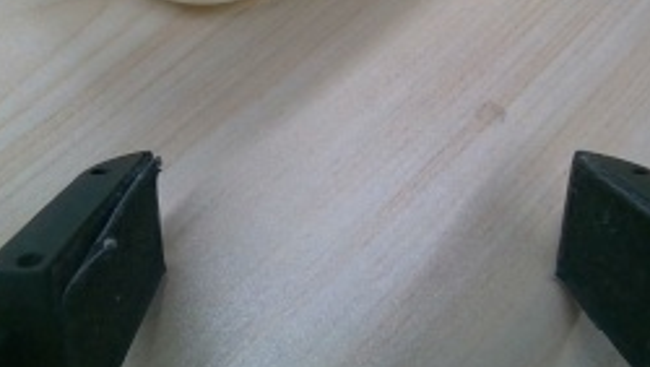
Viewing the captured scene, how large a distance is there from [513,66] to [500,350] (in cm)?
6.2

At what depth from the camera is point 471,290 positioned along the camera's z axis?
0.104 metres

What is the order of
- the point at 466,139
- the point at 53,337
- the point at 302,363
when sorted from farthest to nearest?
the point at 466,139, the point at 302,363, the point at 53,337

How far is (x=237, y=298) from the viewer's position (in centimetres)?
10.2

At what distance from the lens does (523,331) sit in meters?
0.101

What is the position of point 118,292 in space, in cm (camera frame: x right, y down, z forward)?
(-2.8, 1.5, 7.5)

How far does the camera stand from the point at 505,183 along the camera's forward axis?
4.46 inches

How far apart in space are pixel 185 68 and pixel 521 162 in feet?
0.245

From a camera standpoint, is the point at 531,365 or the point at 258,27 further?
the point at 258,27

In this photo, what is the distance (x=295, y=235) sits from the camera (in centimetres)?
10.7

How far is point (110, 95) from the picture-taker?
0.121m

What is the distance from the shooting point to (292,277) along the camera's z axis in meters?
0.104

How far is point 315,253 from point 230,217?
0.71 inches

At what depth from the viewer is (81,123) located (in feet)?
0.386

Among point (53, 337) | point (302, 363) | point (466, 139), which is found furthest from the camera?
point (466, 139)

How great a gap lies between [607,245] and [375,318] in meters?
0.040

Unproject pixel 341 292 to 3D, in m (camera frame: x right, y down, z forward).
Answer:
(0.003, 0.019, 0.103)

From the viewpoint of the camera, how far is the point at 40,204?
10.8 cm

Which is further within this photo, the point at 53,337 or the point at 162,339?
the point at 162,339

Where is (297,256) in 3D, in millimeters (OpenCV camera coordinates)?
(-5, 13, 106)

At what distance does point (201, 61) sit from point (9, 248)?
0.237ft

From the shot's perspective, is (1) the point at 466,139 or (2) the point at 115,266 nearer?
(2) the point at 115,266

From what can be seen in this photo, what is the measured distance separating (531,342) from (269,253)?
0.159 ft
